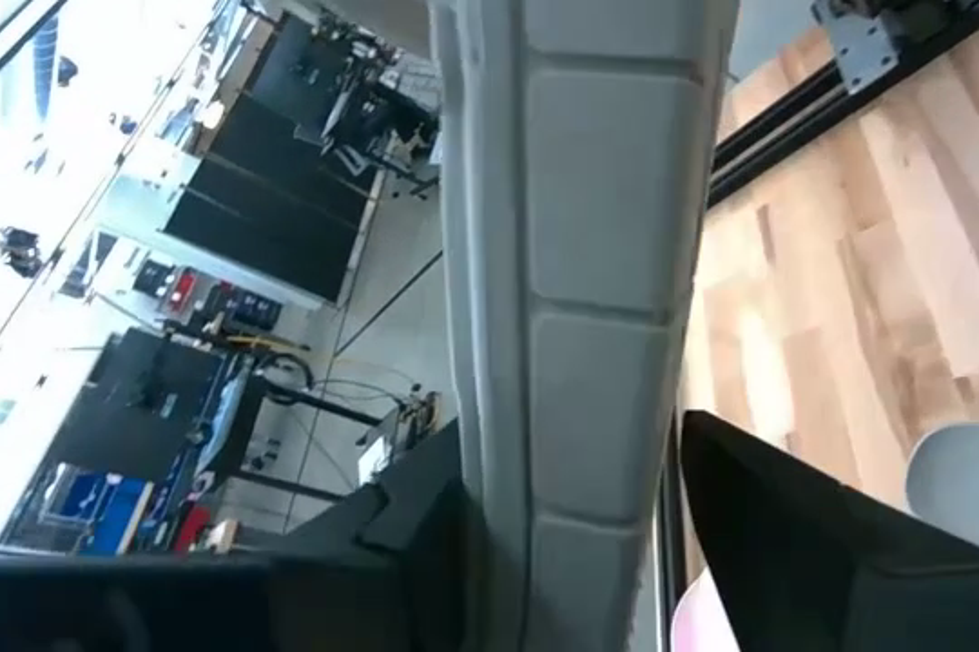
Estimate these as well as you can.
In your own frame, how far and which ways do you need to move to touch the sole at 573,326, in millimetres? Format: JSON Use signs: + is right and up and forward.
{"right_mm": -6, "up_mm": 33, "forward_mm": -34}
